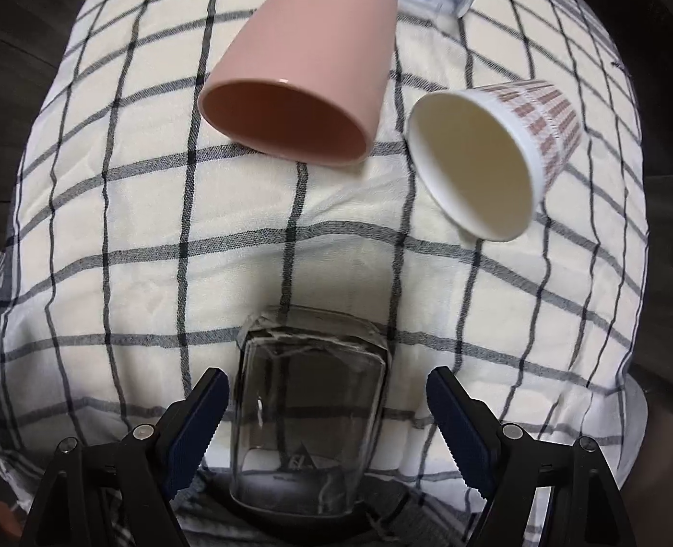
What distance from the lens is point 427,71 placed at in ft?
0.476

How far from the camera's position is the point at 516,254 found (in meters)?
0.161

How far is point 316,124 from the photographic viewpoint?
12.9cm

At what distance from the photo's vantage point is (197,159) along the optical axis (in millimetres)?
142

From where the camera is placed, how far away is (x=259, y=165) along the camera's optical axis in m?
0.146

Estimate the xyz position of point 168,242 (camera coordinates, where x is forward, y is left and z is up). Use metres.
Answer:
(0.146, 0.093, 0.019)

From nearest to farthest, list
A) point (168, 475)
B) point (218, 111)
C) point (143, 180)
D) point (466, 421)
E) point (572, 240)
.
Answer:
point (168, 475) → point (466, 421) → point (218, 111) → point (143, 180) → point (572, 240)

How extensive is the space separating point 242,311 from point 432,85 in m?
0.173

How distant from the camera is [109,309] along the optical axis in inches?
5.75

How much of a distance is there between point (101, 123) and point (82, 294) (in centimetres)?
11.6

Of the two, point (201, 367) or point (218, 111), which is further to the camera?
point (201, 367)

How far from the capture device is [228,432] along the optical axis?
16.0cm

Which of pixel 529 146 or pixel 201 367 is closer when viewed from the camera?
pixel 529 146

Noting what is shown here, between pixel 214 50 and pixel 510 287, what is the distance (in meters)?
0.236

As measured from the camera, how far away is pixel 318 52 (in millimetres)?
78

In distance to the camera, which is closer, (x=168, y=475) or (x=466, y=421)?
(x=168, y=475)

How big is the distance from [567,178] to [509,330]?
0.120 metres

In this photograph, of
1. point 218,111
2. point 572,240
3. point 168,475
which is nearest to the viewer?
point 168,475

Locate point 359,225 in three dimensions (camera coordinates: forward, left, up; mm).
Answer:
(152, -12, 25)

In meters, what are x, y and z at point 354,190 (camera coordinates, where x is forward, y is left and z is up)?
(0.150, -0.009, 0.043)

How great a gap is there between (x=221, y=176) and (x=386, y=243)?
0.095 metres

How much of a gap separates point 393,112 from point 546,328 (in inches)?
6.82

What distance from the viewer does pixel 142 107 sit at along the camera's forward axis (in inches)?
5.27
